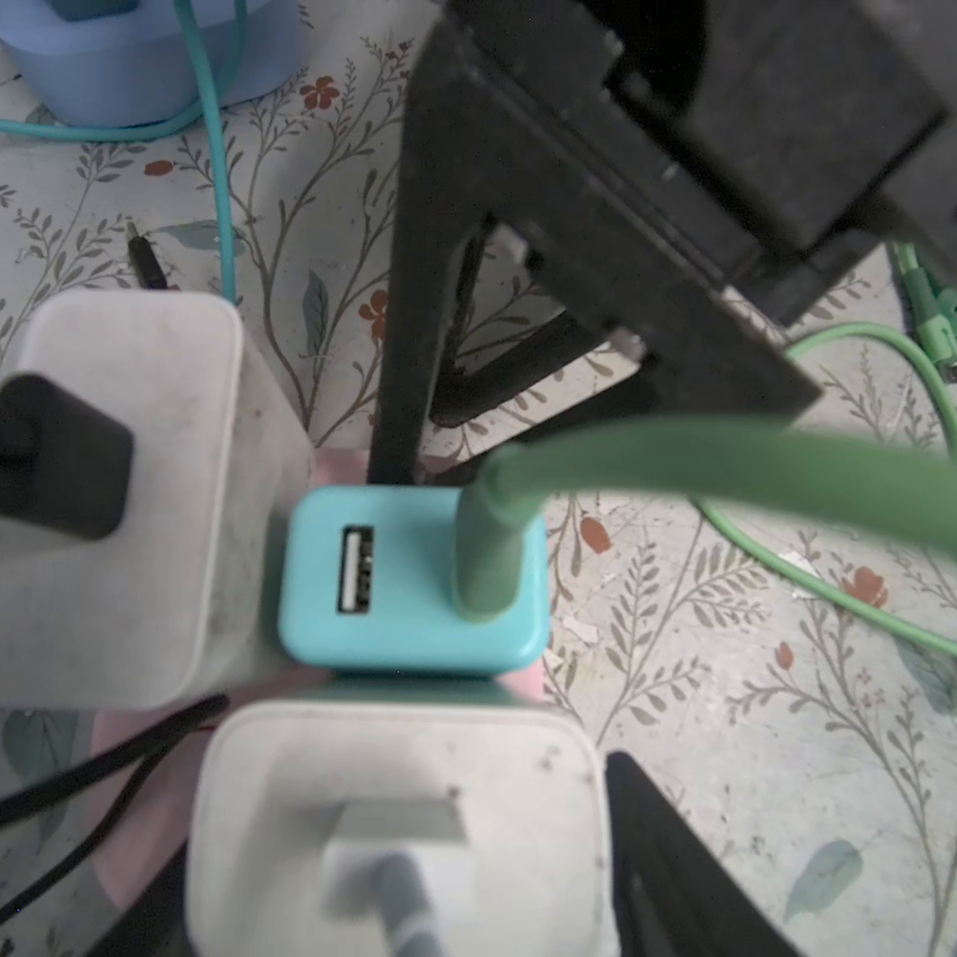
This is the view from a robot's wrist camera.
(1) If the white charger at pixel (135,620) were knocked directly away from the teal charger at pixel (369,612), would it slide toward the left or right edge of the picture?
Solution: left
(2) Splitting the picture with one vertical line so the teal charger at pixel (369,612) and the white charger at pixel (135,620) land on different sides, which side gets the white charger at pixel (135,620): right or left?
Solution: left
